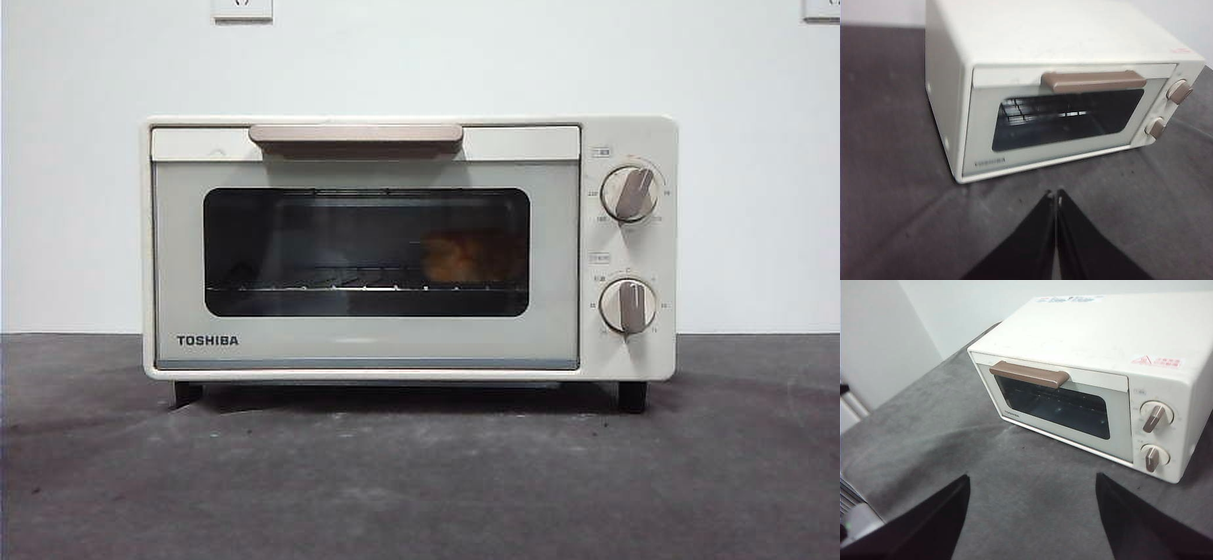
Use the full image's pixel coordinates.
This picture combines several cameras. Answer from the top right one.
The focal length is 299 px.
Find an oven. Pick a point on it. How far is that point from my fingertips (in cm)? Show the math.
Where the fingertips would meet: pixel (1058, 199), depth ≈ 12.3 cm
Oven: pixel (1058, 40), depth ≈ 35.7 cm
Forward = object depth − fingertip depth = 35.7 − 12.3 = 23.4 cm
Right of the fingertips ≈ 0.2 cm
Down from the fingertips ≈ -13.3 cm
Straight-line distance = √(forward² + right² + down²) = √(23.4² + 0.2² + (-13.3)²) = 26.9 cm
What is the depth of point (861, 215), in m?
0.347
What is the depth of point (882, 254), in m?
0.322
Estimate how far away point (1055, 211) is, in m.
0.101
